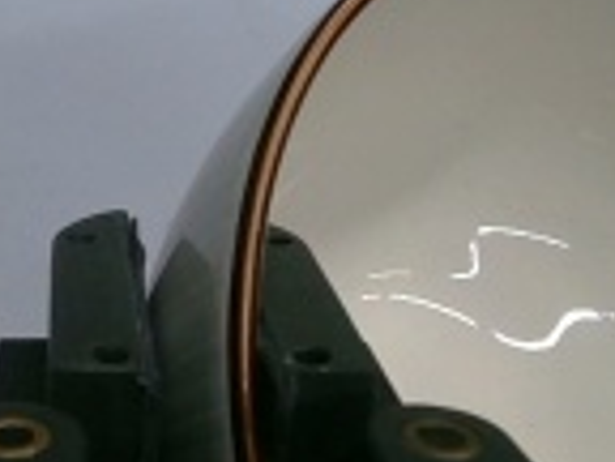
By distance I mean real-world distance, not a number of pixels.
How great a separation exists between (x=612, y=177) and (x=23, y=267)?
144 millimetres

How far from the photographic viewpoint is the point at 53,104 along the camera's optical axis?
251 mm

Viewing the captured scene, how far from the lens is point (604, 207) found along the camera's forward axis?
0.419 ft

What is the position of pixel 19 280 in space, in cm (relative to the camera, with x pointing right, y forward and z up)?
(-7.1, 22.0, -1.2)

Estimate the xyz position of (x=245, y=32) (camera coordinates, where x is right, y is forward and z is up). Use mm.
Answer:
(-20, 296, 62)

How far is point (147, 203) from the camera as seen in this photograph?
248 millimetres

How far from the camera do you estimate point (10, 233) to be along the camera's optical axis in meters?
0.23

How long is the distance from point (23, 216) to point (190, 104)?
0.07m

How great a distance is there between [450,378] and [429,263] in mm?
20

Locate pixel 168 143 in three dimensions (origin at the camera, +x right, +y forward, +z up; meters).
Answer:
(-0.039, 0.261, 0.025)

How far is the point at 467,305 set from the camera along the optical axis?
0.15 meters

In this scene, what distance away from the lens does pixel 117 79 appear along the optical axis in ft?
0.87

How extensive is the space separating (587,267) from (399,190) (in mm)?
26

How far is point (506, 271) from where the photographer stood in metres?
0.14

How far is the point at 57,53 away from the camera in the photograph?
26.0 cm

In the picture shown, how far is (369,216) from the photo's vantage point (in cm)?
14.6
